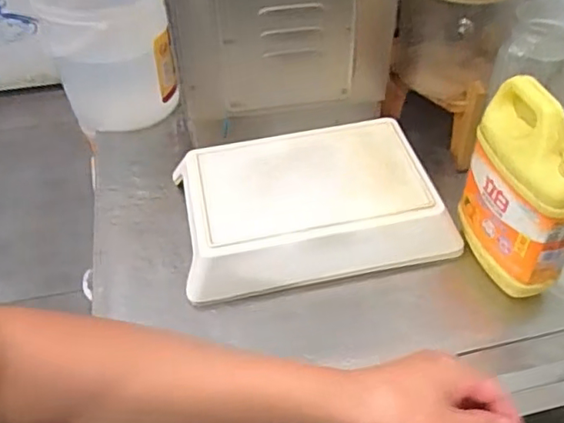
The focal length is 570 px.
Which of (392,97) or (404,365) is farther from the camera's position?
(392,97)

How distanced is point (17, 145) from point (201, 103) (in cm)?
124.1

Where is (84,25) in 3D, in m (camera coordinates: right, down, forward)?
(-0.251, -0.236, 0.743)

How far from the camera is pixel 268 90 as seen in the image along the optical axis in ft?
2.457

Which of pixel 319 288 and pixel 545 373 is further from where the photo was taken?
pixel 319 288

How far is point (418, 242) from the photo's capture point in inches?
26.80

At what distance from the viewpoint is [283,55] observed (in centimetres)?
71.3

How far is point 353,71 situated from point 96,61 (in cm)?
34.8

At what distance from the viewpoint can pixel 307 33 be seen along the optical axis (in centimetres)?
69.1

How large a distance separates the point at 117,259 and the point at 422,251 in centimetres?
36.6

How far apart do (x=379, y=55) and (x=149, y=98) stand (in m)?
0.340

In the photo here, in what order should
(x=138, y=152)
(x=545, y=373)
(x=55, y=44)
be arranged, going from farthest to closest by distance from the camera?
(x=138, y=152) > (x=55, y=44) > (x=545, y=373)

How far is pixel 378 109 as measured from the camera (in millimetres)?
797

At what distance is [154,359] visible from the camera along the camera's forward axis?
12.91 inches

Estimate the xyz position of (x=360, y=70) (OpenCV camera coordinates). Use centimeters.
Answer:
(10.3, -18.4, 74.4)

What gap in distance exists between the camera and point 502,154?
1.889 ft

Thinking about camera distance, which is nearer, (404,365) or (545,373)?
(404,365)

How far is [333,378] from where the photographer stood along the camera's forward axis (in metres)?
0.346

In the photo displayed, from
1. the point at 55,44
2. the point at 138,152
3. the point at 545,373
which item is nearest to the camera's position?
the point at 545,373

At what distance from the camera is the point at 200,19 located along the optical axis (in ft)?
2.190

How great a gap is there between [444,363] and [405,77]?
51.4cm

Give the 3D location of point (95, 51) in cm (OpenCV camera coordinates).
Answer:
(-24.7, -21.4, 77.8)

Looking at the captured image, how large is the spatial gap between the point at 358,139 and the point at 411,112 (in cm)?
11.8
